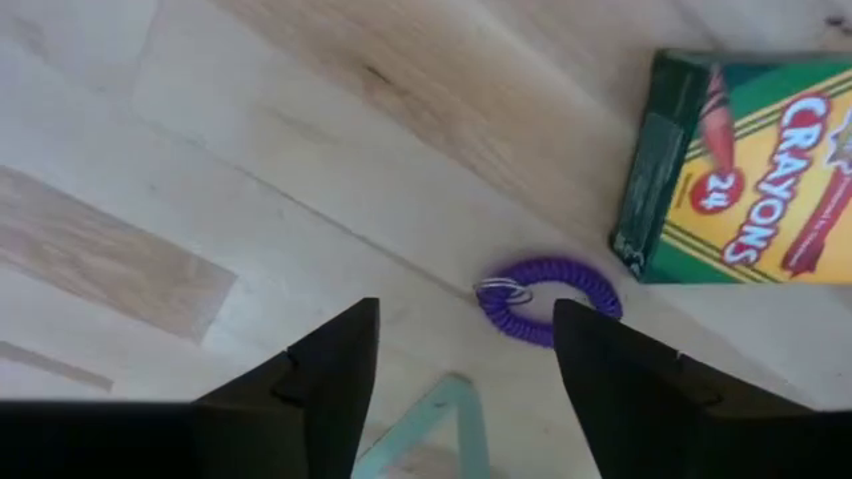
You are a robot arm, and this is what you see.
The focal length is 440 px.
Would the gripper have to move left or right to meet the yellow-orange crayon box at (735,217)?

right

If we only count the gripper's forward direction, how far is the yellow-orange crayon box at (735,217) from the fingertips? No need to be exact. Say it as you would aloud.

three centimetres

